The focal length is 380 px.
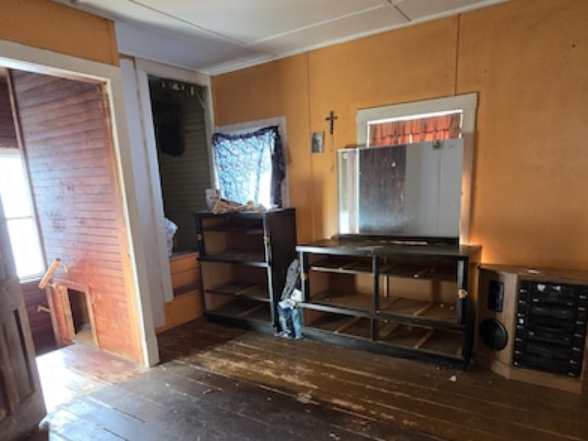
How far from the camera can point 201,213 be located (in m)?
3.88

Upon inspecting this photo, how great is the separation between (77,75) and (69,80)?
1.69 ft

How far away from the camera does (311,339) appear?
11.2ft

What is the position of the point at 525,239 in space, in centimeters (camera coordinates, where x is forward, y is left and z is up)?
(279, -172, -16)

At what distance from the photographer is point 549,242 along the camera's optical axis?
2702 mm

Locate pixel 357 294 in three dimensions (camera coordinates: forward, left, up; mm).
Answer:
(3589, -616, -735)

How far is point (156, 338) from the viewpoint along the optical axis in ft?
10.8

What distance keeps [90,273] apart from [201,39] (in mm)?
2193

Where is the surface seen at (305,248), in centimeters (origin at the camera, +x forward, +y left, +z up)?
(336, -10, -27)

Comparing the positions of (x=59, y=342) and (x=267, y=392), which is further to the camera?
(x=59, y=342)

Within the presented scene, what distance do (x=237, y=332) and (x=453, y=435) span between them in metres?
2.28

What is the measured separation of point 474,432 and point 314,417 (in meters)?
0.91

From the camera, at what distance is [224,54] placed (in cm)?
379

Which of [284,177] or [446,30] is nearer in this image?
[446,30]

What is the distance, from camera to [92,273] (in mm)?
3355

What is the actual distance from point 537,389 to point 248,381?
1.98m

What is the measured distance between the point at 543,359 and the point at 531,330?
7.9 inches

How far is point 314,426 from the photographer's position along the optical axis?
209cm

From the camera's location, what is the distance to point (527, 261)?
2.78 metres

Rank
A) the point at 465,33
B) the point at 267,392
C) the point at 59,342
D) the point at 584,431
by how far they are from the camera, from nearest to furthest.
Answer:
the point at 584,431, the point at 267,392, the point at 465,33, the point at 59,342

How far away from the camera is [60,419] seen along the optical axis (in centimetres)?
232

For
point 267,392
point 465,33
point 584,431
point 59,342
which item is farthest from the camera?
point 59,342

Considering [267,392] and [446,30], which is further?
[446,30]
